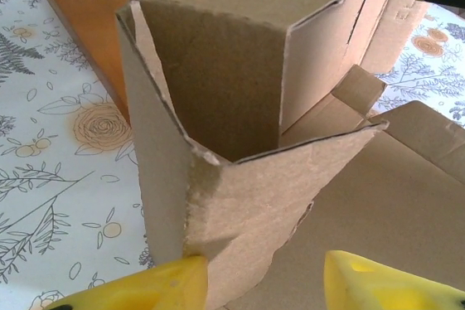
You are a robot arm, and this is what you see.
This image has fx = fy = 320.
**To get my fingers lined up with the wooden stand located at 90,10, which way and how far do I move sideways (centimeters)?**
left by 14.2

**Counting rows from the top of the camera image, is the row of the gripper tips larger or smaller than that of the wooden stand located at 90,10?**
Larger

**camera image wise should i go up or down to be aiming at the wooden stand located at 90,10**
up

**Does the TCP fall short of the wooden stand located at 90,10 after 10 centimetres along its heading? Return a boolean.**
True

